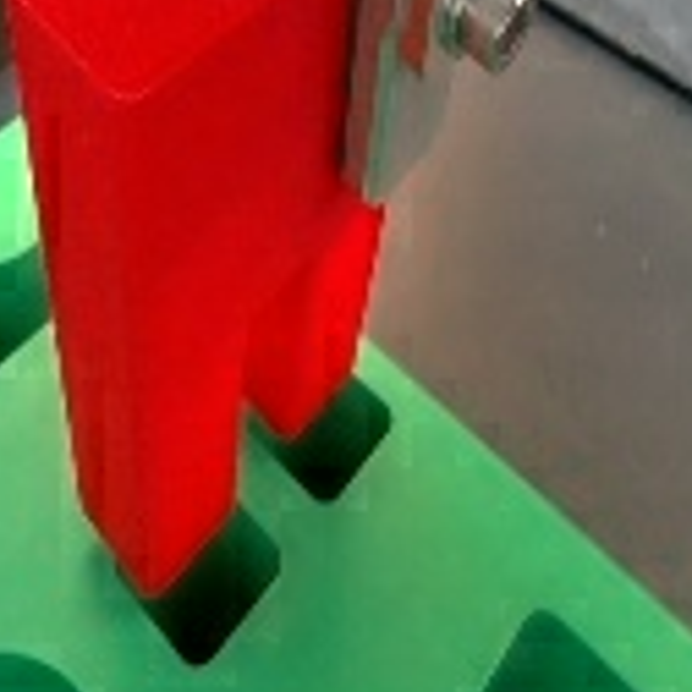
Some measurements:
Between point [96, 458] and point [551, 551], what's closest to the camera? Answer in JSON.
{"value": "point [96, 458]"}
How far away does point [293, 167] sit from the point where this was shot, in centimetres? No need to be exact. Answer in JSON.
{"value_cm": 14}
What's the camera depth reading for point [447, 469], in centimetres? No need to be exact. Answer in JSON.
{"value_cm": 20}
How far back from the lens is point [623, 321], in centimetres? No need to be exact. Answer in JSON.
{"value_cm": 29}
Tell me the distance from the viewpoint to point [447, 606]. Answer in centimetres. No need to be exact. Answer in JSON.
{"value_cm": 18}
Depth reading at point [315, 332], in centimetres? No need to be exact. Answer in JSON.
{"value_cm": 18}
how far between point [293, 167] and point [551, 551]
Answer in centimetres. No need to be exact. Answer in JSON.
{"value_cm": 9}
